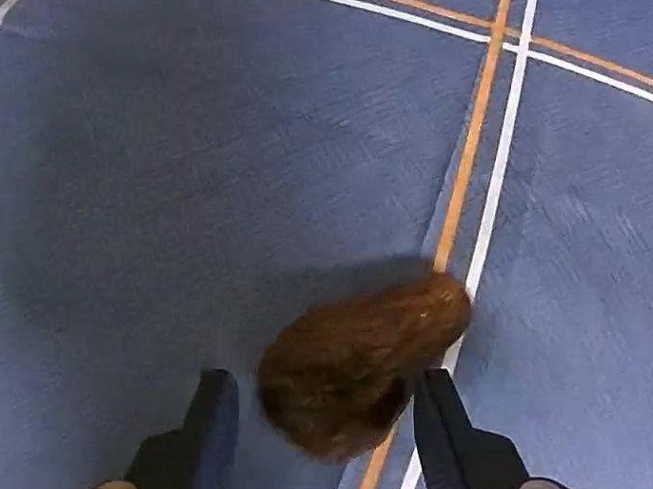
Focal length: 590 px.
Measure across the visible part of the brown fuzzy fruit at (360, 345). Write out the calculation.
Physical size ≈ 4.8 cm
Endpoints: (289, 443), (408, 280)
Size in pixels = √((408 − 289)² + (443 − 280)²) = 202 px
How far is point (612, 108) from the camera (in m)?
0.171
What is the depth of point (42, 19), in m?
0.207
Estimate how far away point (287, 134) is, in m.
0.174
